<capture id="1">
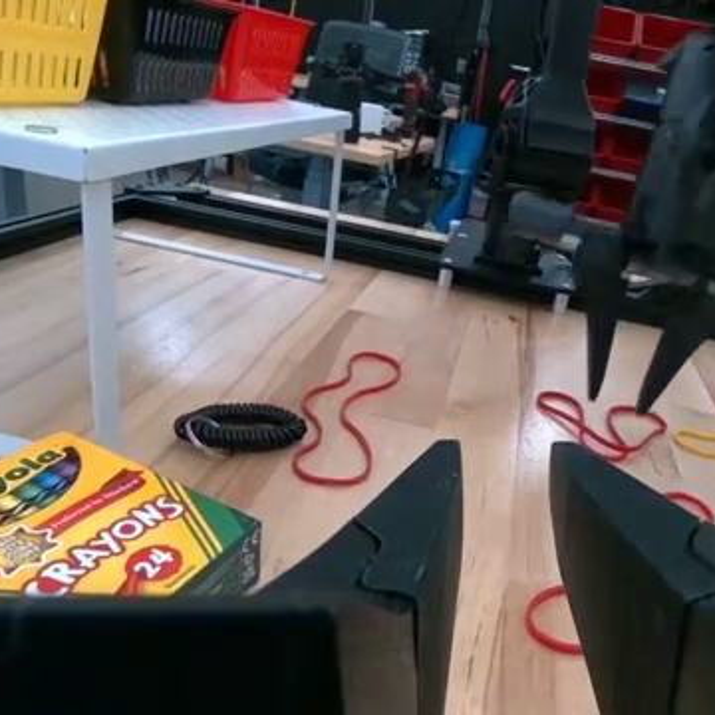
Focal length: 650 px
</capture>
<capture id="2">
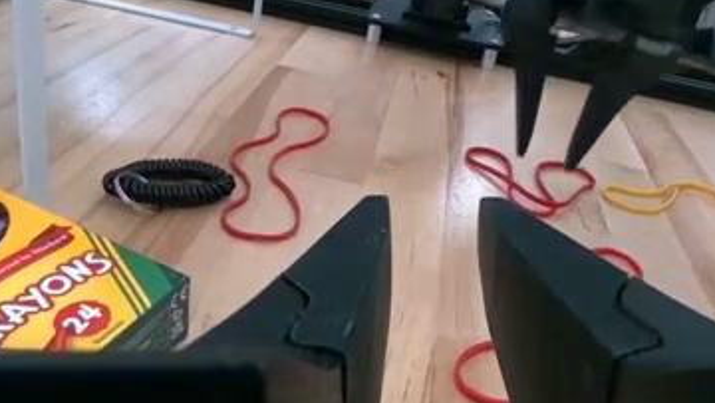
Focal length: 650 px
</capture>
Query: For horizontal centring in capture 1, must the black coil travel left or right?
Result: right
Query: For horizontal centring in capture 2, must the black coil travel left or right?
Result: right
